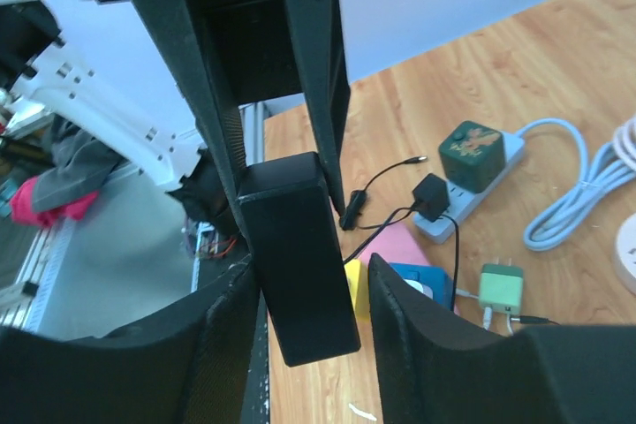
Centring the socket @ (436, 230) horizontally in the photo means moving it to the left.
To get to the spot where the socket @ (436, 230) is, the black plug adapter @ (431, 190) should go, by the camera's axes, 1.3 centimetres to the right, 4.6 centimetres down and 2.6 centimetres forward.
